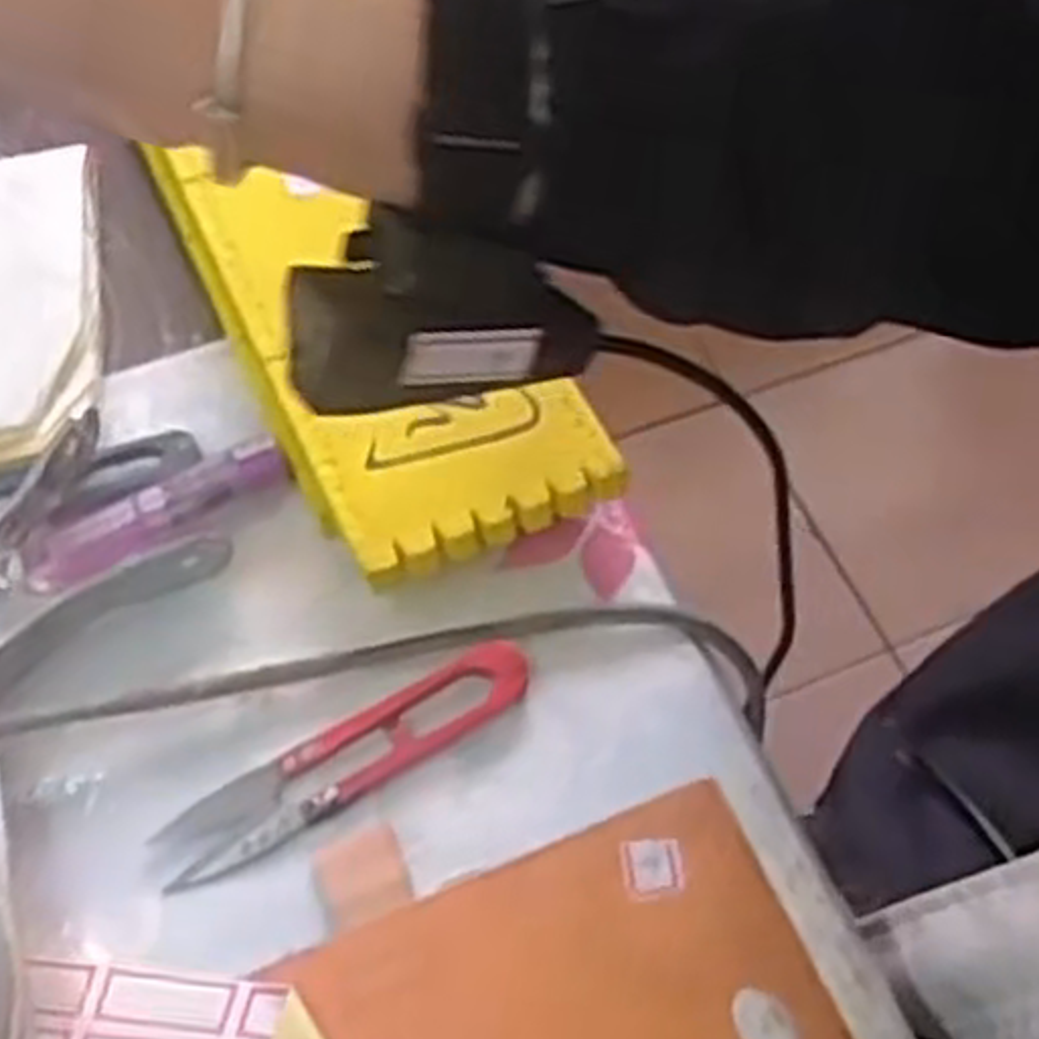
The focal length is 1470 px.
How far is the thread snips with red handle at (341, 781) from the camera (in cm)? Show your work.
Edges: (154, 871), (529, 658)
Actual size ≈ 11.5 cm
Size in the image = √((529 − 154)² + (871 − 658)²) = 431 px
Depth = focal length × actual size ÷ size in the image = 1470 × 11.5 ÷ 431 = 39.2 cm
